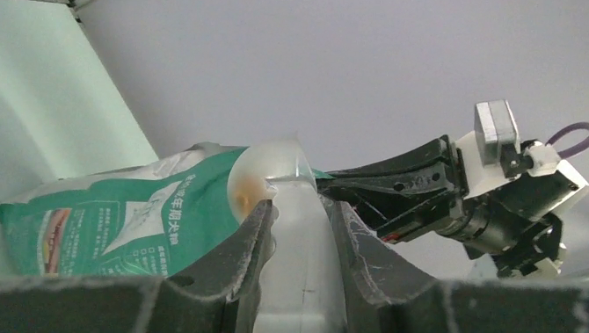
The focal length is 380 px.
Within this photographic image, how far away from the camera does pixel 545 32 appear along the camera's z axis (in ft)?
2.334

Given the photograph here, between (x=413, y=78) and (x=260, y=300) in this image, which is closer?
(x=260, y=300)

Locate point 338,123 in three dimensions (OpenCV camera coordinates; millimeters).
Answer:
(95, -93, 815)

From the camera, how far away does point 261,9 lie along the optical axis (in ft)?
2.457

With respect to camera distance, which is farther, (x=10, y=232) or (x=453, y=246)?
(x=453, y=246)

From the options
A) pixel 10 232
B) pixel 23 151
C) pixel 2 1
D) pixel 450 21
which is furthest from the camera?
pixel 450 21

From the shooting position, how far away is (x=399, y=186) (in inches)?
12.76

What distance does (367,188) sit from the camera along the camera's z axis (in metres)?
0.335

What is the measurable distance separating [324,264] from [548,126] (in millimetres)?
857

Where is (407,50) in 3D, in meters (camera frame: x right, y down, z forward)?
(0.229, -0.235, 0.750)

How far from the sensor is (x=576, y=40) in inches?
27.98

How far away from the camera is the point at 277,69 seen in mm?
788

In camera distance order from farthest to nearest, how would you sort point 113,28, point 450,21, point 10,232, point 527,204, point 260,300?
point 113,28 > point 450,21 > point 10,232 > point 527,204 > point 260,300

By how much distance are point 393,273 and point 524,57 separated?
82.6cm

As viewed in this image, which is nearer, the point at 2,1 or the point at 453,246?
the point at 2,1

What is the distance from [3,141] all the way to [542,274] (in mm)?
634

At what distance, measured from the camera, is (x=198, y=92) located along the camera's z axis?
0.820 meters

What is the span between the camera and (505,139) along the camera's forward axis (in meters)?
0.266

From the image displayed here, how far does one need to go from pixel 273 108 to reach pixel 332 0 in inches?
9.78

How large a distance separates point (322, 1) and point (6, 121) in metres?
0.553

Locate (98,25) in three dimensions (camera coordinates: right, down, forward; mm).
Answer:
(-396, -288, 777)

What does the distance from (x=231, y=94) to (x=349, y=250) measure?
0.756 meters

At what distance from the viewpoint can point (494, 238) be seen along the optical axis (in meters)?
0.362
